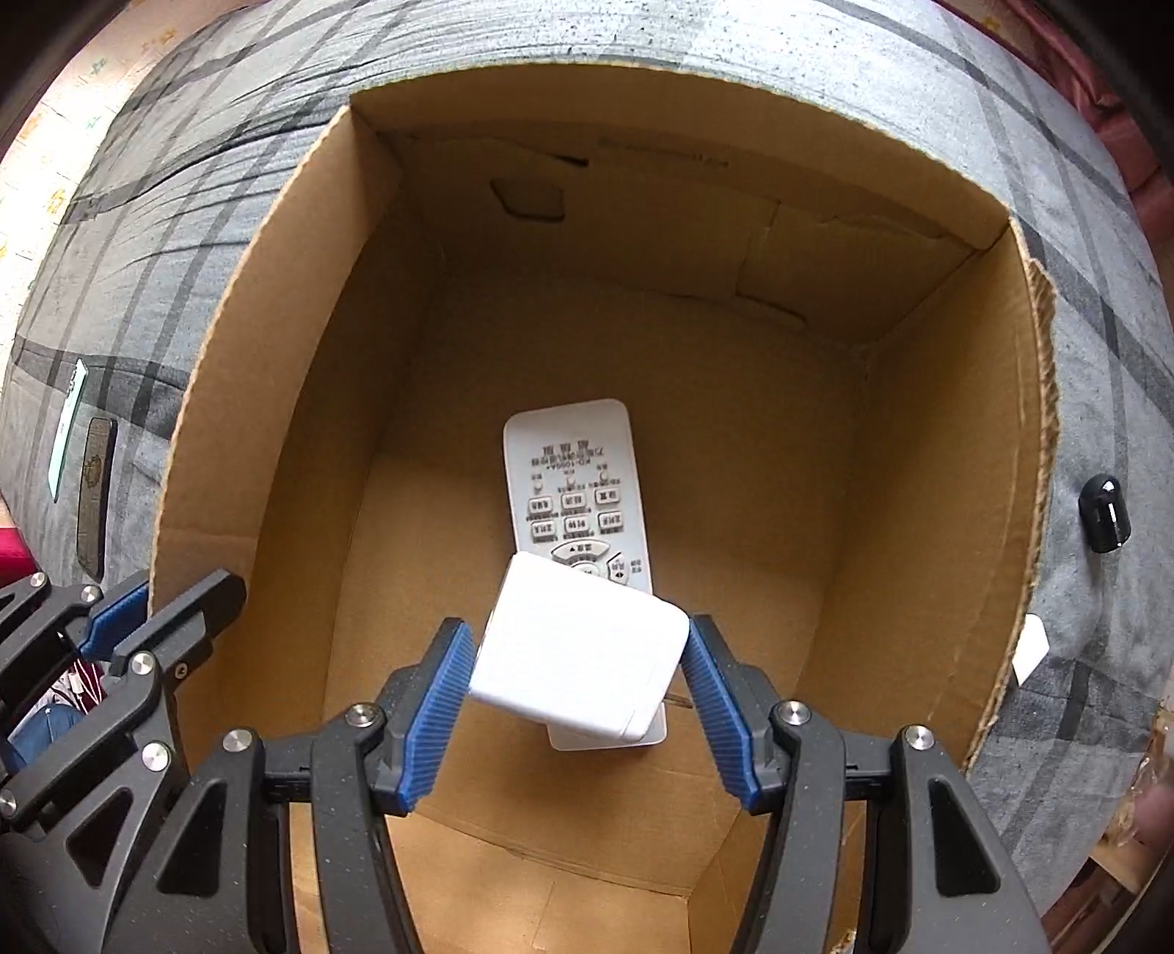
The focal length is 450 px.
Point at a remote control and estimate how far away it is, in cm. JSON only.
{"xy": [572, 481], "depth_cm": 15.8}
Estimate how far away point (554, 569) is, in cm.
11.1
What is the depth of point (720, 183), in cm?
10.8
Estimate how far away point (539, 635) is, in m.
0.105
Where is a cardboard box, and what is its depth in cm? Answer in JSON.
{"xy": [813, 316], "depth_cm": 15.9}
